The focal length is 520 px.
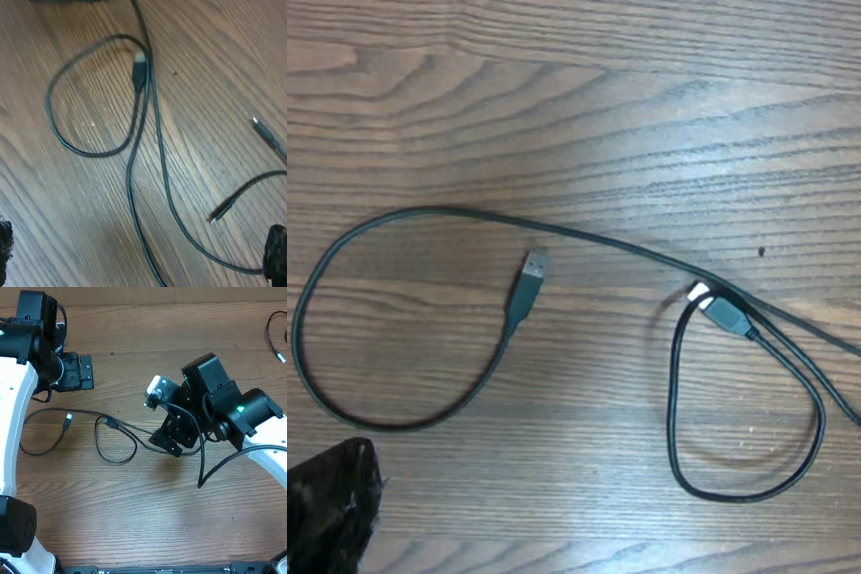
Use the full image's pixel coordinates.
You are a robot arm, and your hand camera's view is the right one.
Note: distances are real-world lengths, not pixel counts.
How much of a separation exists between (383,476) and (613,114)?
25.1 centimetres

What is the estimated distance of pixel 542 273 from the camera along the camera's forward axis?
29.2 centimetres

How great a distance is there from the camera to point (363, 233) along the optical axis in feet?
0.99

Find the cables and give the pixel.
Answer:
[721, 308]

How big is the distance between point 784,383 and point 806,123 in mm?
155

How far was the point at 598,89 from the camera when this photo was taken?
283 millimetres

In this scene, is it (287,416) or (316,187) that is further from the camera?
(287,416)

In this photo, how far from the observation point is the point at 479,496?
0.33m

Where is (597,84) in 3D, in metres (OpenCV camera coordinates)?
(0.013, -0.110, 0.283)

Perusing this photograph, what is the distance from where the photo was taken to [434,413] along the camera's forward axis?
317mm

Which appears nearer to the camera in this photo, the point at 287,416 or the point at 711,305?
the point at 711,305

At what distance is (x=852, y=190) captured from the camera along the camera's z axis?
11.25 inches

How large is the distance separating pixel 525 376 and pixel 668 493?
117mm

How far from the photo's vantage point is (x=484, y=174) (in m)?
0.29

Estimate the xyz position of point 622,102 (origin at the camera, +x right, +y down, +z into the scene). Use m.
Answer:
(0.027, -0.101, 0.283)

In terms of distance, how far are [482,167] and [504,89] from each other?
0.04 meters

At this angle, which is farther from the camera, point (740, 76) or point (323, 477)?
point (740, 76)

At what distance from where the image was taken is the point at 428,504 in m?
0.33
